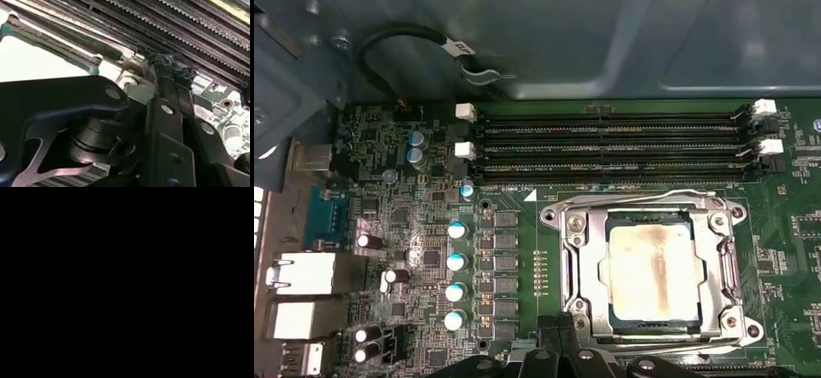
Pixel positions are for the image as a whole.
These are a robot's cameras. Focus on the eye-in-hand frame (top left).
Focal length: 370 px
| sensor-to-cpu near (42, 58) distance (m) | 0.150 |
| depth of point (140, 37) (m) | 0.145 |
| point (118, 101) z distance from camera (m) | 0.113 |
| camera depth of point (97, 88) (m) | 0.113 |
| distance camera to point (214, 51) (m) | 0.143 |
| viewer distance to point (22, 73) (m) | 0.157 |
